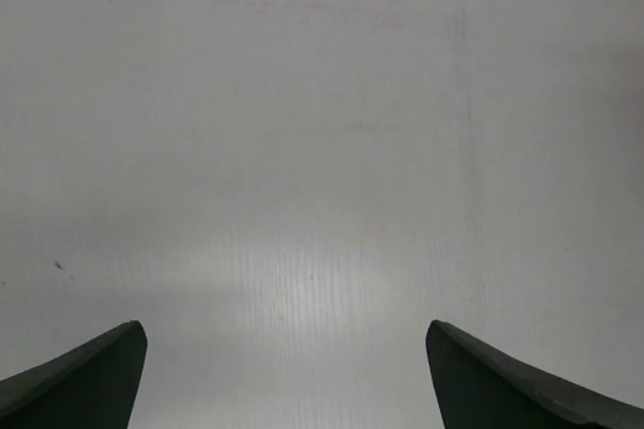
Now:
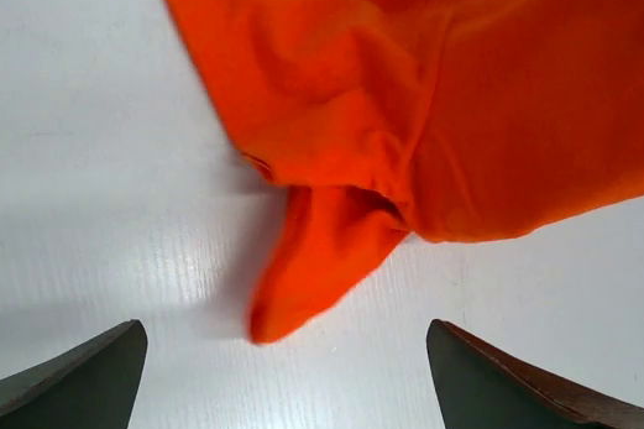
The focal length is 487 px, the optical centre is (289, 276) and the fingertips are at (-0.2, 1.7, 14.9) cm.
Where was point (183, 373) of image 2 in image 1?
[238, 349]
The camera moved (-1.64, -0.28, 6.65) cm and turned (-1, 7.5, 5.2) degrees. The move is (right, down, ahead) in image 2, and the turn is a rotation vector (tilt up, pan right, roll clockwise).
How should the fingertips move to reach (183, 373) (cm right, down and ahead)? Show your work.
Same point in image 1: (238, 349)
Lens distortion: small
Without the rotation = (238, 349) rotated by (1, -7.5, -5.2) degrees = (179, 349)
Disparity in y = 349 − 373 = -24 px
Pixels from centre = 349 − 276 = 73 px
Depth = (focal length × move down − pixels from centre × move ahead) ÷ disparity = (487 × (-0.28) − 73 × 6.65) ÷ (-24) = (-136.36 − 485.45) ÷ (-24) = -621.81 ÷ (-24) = 25.9 cm
Right of the camera = (x − centre x) × depth ÷ focal length = (183 − 289) × 25.9 ÷ 487 = -5.6 cm
Down from the camera = (y − centre y) × depth ÷ focal length = (373 − 276) × 25.9 ÷ 487 = 5.2 cm
Offset = (right, down, depth) − fingertips = (-5.6, 5.2, 25.9) − (-0.2, 1.7, 14.9) = (-5.4, 3.5, 11.0) cm
Between the fingers? no
